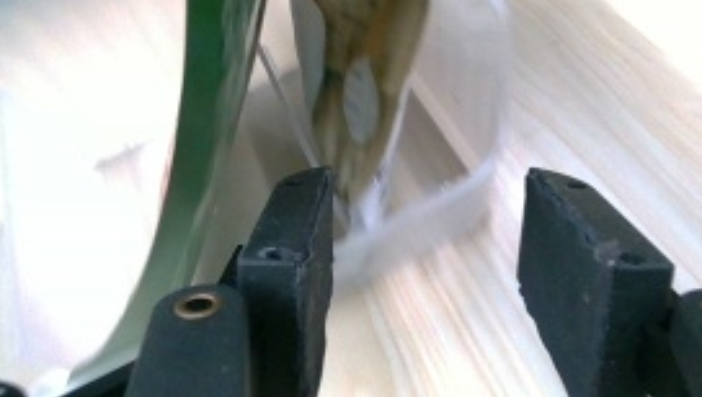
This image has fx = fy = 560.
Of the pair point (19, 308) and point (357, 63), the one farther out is point (19, 308).
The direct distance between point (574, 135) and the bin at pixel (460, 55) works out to 2in.
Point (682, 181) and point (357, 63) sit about 6in from each other.
